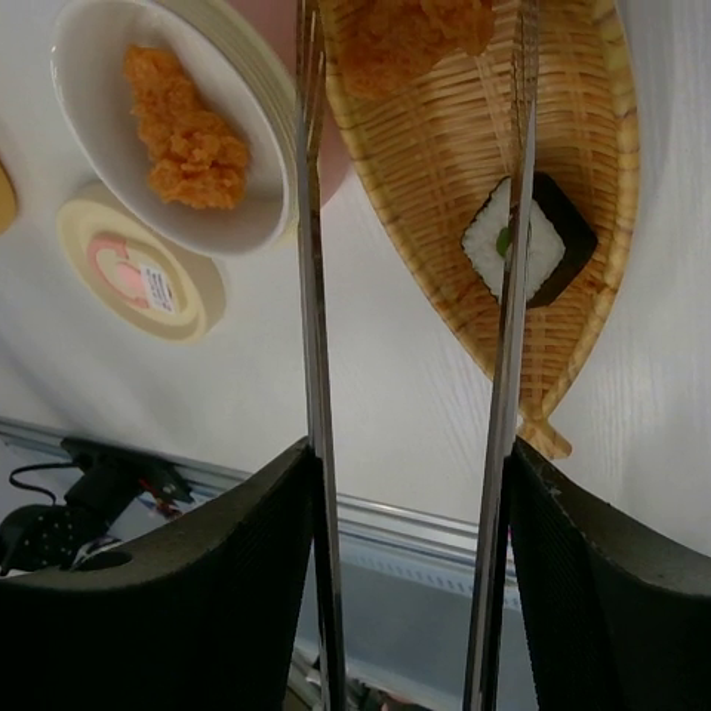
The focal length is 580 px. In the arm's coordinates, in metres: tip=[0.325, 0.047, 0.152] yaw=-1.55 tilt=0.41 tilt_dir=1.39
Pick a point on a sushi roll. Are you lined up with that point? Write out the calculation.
Sushi roll: at (562, 248)
Where the gripper would land: (545, 192)
Offset right in the image ≈ 0.016 m
Offset up in the image ≈ 0.003 m
Image right, in the arm's axes = (cos(yaw), sin(yaw)) = (cos(-1.55), sin(-1.55)) = (0.021, -1.000)
Image up, in the arm's axes = (-sin(yaw), cos(yaw)) = (1.000, 0.021)
Move = offset right * image right + offset up * image up = 0.016 * (0.021, -1.000) + 0.003 * (1.000, 0.021) = (0.003, -0.016) m
New position = tip + move = (0.325, 0.047) + (0.003, -0.016) = (0.328, 0.031) m
Distance to move = sqrt(0.003^2 + (-0.016)^2) = 0.016 m
Lined up (within 0.02 m)? 0.016 < 0.02, so yes
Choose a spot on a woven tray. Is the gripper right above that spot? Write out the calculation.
Woven tray: at (430, 151)
Where the gripper would land: (545, 192)
Offset right in the image ≈ -0.047 m
Offset up in the image ≈ 0.014 m
Image right, in the arm's axes = (cos(yaw), sin(yaw)) = (cos(-1.55), sin(-1.55)) = (0.021, -1.000)
Image up, in the arm's axes = (-sin(yaw), cos(yaw)) = (1.000, 0.021)
Move = offset right * image right + offset up * image up = -0.047 * (0.021, -1.000) + 0.014 * (1.000, 0.021) = (0.013, 0.047) m
New position = tip + move = (0.325, 0.047) + (0.013, 0.047) = (0.338, 0.094) m
Distance to move = sqrt(0.013^2 + 0.047^2) = 0.049 m
Lined up (within 0.02 m)? 0.049 >= 0.02, so no
